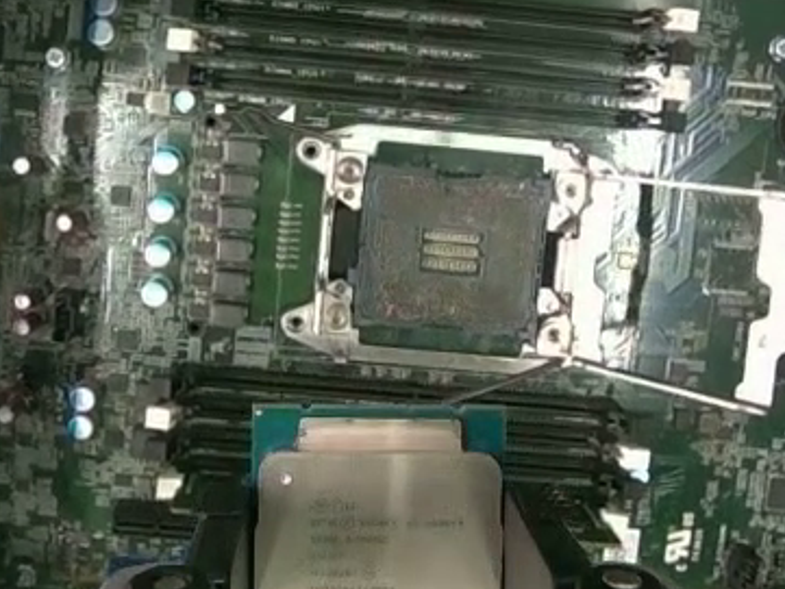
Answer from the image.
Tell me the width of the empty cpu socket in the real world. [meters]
Approximately 0.06 m
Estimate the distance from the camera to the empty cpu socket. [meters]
Approximately 0.28 m
